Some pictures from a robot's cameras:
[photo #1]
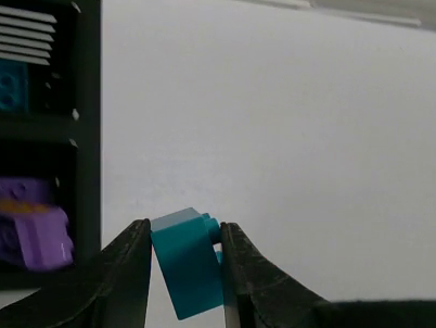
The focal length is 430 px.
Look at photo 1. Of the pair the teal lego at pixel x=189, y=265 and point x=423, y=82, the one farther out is point x=423, y=82.
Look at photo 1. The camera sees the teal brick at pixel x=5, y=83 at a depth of 323 mm.
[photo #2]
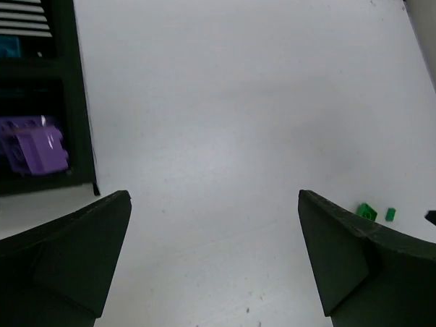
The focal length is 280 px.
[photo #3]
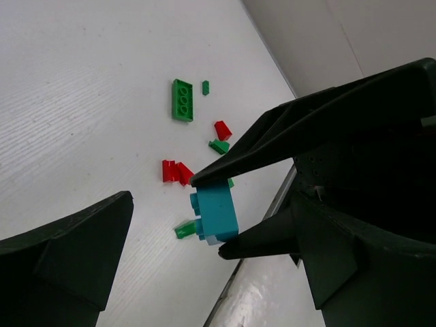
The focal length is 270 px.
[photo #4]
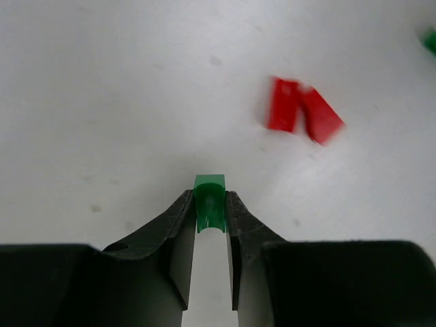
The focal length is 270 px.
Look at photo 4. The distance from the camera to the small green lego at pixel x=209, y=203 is 143 mm.
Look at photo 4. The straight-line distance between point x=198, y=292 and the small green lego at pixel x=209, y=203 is 102 mm.
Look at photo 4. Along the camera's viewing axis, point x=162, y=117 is 175 mm out.
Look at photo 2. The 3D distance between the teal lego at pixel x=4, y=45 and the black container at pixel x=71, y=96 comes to 136 mm.
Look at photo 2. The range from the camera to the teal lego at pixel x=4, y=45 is 286 mm.
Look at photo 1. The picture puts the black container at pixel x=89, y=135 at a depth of 257 mm.
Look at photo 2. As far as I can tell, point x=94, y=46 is 366 mm from the camera.
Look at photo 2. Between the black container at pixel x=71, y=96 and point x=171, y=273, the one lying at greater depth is point x=171, y=273.
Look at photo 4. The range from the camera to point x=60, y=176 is 183 mm.
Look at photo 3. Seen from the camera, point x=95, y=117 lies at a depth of 332 mm.
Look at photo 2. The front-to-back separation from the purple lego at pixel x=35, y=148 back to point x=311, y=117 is 271 mm.
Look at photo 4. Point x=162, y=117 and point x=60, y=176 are 83 mm apart.
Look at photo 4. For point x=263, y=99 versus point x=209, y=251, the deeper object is point x=209, y=251.
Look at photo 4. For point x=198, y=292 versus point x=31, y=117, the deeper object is point x=198, y=292.
